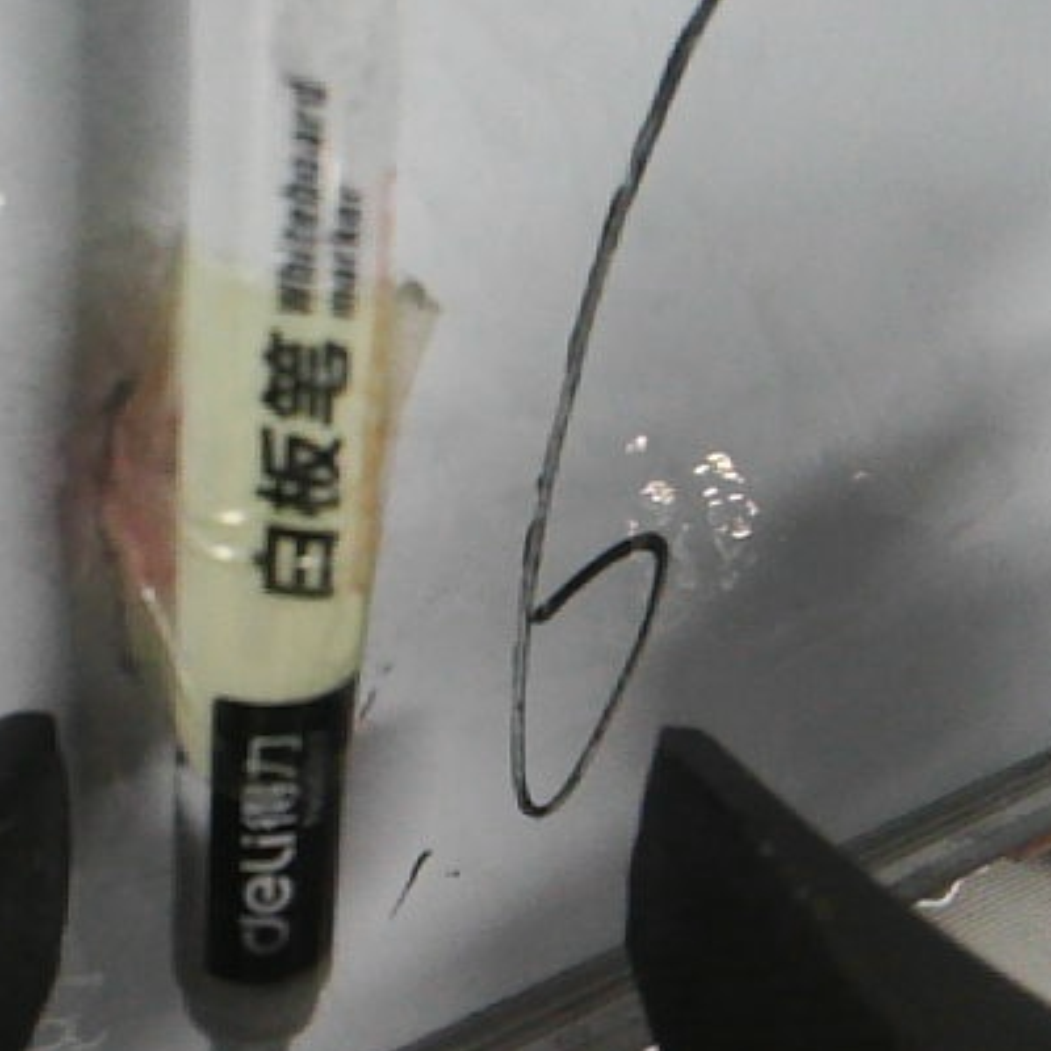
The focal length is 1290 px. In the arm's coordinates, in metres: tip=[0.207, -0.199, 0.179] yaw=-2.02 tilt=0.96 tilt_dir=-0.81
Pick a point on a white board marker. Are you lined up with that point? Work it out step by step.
White board marker: at (274, 524)
Spot straight below the gripper: (347, 817)
Error right in the image ≈ -0.017 m
Error up in the image ≈ 0.017 m
Image right, in the arm's axes = (cos(yaw), sin(yaw)) = (cos(-2.02), sin(-2.02)) = (-0.434, -0.901)
Image up, in the arm's axes = (-sin(yaw), cos(yaw)) = (0.901, -0.434)
Move = error right · image right + error up · image up = -0.017 · (-0.434, -0.901) + 0.017 · (0.901, -0.434) = (0.023, 0.008) m
Goal = tip + move = (0.207, -0.199) + (0.023, 0.008) = (0.230, -0.191) m
Distance to move = √(0.023² + 0.008²) = 0.024 m
Lined up (within 0.02 m)? 0.024 ≥ 0.02, so no
